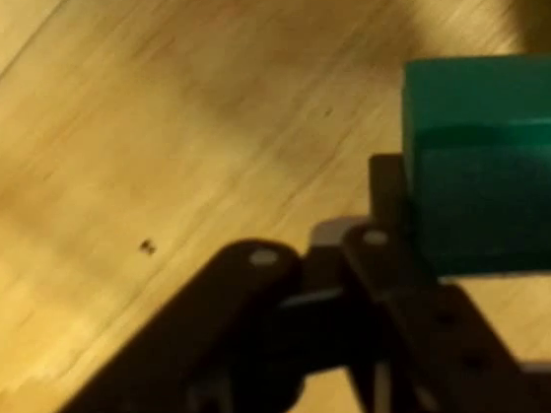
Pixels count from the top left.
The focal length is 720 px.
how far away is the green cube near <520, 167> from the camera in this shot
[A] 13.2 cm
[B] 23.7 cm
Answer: A
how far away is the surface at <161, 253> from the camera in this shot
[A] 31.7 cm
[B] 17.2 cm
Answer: A
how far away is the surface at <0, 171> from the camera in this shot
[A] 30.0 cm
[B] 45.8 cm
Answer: A
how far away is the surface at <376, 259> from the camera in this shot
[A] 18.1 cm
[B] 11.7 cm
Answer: B
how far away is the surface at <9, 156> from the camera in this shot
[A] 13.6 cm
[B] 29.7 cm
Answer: B
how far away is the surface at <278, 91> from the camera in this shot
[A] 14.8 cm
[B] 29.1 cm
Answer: B
